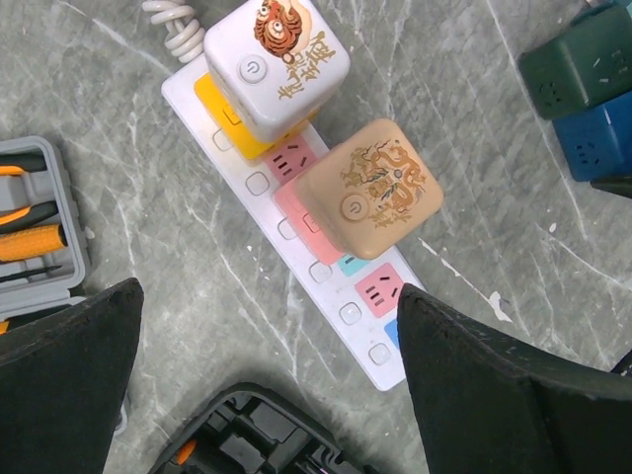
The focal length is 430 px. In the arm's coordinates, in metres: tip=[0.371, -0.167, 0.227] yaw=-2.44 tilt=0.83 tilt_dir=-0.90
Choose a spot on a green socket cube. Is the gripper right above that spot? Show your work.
Green socket cube: pixel (586, 66)
Spot straight below the gripper: (272, 248)
Gap right in the image ≈ 0.220 m
Gap up in the image ≈ 0.133 m
Image right, in the arm's axes = (cos(yaw), sin(yaw)) = (cos(-2.44), sin(-2.44)) = (-0.764, -0.645)
Image up, in the arm's axes = (-sin(yaw), cos(yaw)) = (0.645, -0.764)
Move = gap right × image right + gap up × image up = 0.220 × (-0.764, -0.645) + 0.133 × (0.645, -0.764) = (-0.082, -0.244) m
New position = tip + move = (0.371, -0.167) + (-0.082, -0.244) = (0.289, -0.411) m
Distance to move = √((-0.082)² + (-0.244)²) = 0.257 m
Lined up (within 0.02 m)? 0.257 ≥ 0.02, so no
